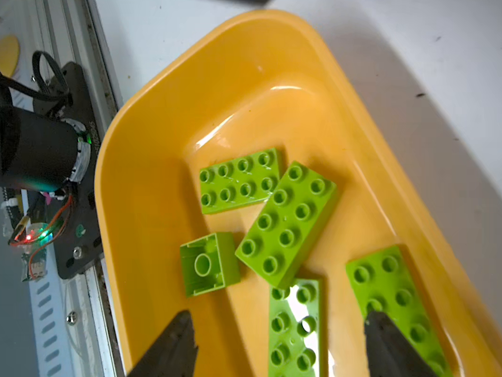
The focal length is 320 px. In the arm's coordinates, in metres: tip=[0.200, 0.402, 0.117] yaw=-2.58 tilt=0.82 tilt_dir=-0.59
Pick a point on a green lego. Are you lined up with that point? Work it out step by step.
Green lego: pixel (295, 346)
Spot straight below the gripper: (341, 286)
Offset right in the image ≈ -0.028 m
Offset up in the image ≈ -0.031 m
Image right, in the arm's axes = (cos(yaw), sin(yaw)) = (cos(-2.58), sin(-2.58)) = (-0.846, -0.533)
Image up, in the arm's axes = (-sin(yaw), cos(yaw)) = (0.533, -0.846)
Move = offset right × image right + offset up × image up = -0.028 × (-0.846, -0.533) + (-0.031) × (0.533, -0.846) = (0.007, 0.041) m
Target = tip + move = (0.200, 0.402) + (0.007, 0.041) = (0.207, 0.443) m
Length of the move = √(0.007² + 0.041²) = 0.042 m
Lined up (within 0.02 m)? 0.042 ≥ 0.02, so no
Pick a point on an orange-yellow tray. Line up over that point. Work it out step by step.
Orange-yellow tray: pixel (160, 140)
Spot straight below the gripper: (341, 286)
Offset right in the image ≈ -0.121 m
Offset up in the image ≈ 0.088 m
Image right, in the arm's axes = (cos(yaw), sin(yaw)) = (cos(-2.58), sin(-2.58)) = (-0.846, -0.533)
Image up, in the arm's axes = (-sin(yaw), cos(yaw)) = (0.533, -0.846)
Move = offset right × image right + offset up × image up = -0.121 × (-0.846, -0.533) + 0.088 × (0.533, -0.846) = (0.149, -0.010) m
Target = tip + move = (0.200, 0.402) + (0.149, -0.010) = (0.349, 0.392) m
Length of the move = √(0.149² + (-0.010)²) = 0.149 m
Lined up before moving (within 0.02 m)? 0.149 ≥ 0.02, so no
